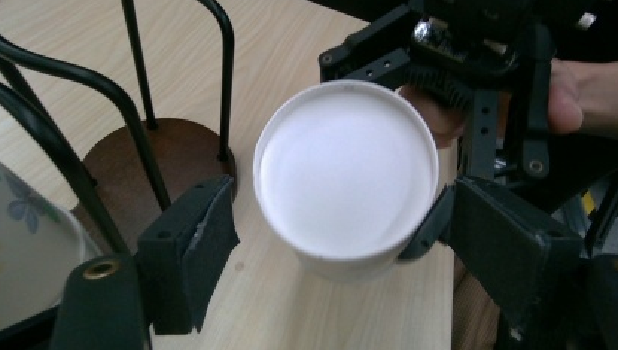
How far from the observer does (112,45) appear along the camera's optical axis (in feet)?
1.069

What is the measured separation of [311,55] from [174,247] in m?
0.353

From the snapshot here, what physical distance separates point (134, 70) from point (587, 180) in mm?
508

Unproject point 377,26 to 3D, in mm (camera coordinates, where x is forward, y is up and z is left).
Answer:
(172, 80, -37)

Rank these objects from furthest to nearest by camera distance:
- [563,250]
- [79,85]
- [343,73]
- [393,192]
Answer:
[79,85] > [343,73] > [393,192] > [563,250]

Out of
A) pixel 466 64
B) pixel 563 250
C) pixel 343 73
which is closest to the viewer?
pixel 563 250

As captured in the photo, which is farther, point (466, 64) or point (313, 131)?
point (466, 64)

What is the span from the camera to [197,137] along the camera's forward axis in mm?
260

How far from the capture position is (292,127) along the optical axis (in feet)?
0.327

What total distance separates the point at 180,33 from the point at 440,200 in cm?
34.4

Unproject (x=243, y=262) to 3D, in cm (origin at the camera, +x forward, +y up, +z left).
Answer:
(21.9, -5.9, 4.4)

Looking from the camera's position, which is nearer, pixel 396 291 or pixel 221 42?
pixel 396 291

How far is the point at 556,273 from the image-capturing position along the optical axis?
63 mm

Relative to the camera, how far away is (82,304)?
5.4cm

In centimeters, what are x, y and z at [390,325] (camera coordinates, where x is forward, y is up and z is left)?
(21.2, -9.9, -5.4)

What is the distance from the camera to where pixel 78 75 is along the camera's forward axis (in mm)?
118

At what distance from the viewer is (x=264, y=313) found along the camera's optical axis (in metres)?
0.202

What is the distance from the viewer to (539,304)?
6.4cm

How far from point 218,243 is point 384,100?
0.062 metres

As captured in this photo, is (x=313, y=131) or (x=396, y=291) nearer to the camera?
(x=313, y=131)

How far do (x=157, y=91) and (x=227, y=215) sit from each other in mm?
253

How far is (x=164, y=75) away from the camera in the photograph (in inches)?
12.38

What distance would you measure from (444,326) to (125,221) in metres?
0.223
